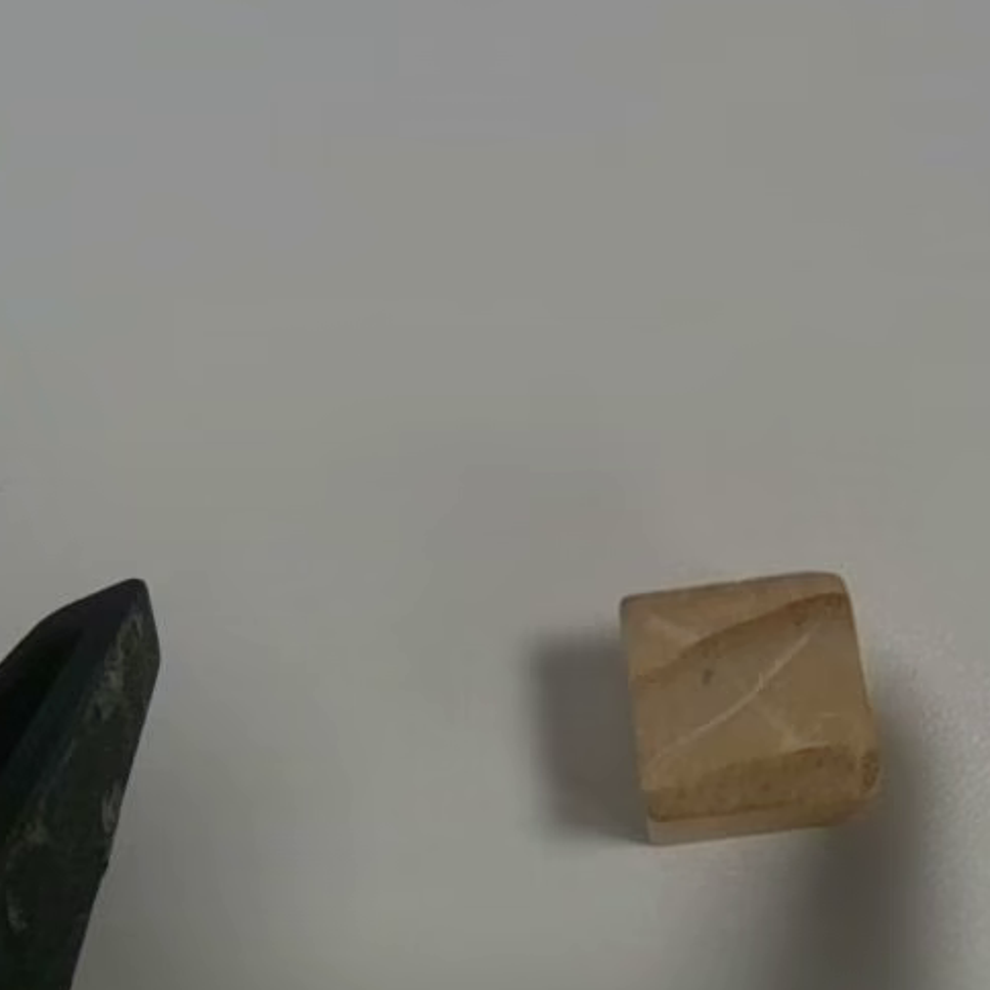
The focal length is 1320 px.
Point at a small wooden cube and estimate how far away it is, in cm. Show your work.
Pixel: (751, 710)
Opposite edges: (635, 721), (866, 691)
Apparent size = sqrt((866 - 635)**2 + (721 - 691)**2) = 233 px
Actual size ~ 2.4 cm
Depth = focal length * actual size / apparent size = 1320 * 2.4 / 233 = 13.6 cm
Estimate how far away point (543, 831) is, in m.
0.17
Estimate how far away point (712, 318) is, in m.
0.18
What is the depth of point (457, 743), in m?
0.17
